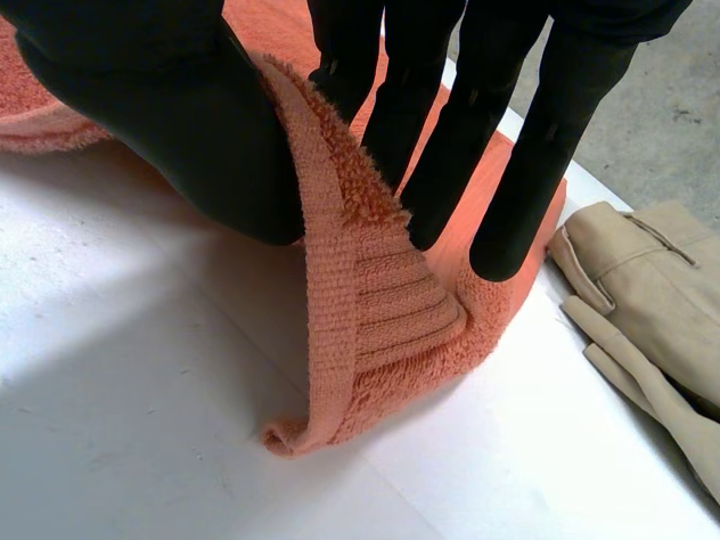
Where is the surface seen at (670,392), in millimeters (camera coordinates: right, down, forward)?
(148, 58, 214)

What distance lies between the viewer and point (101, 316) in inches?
4.81

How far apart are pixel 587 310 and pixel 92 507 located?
234 mm

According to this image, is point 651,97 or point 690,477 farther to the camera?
point 651,97

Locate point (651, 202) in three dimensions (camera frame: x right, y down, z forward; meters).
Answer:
(0.361, -0.084, 0.554)

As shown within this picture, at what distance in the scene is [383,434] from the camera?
14.4 cm

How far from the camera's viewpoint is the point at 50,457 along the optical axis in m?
0.102

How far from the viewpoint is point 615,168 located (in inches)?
21.87

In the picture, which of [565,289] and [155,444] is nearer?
[155,444]

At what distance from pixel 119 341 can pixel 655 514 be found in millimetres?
214

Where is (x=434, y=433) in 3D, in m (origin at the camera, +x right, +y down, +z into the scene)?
(0.025, 0.056, 0.153)

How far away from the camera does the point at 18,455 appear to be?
0.100 meters

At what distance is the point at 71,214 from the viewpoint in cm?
13.3

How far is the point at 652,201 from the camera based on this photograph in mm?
552

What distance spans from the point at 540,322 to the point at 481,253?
0.122 meters

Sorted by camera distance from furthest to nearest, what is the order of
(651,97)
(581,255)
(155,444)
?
(651,97)
(581,255)
(155,444)

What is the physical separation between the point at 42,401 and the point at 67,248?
44 millimetres

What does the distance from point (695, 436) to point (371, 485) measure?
0.163 metres

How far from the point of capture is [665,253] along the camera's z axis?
248mm

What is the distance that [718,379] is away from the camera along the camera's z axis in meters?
0.207

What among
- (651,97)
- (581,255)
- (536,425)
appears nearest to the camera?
(536,425)

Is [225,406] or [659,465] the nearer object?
[225,406]

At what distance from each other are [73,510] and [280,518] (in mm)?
48
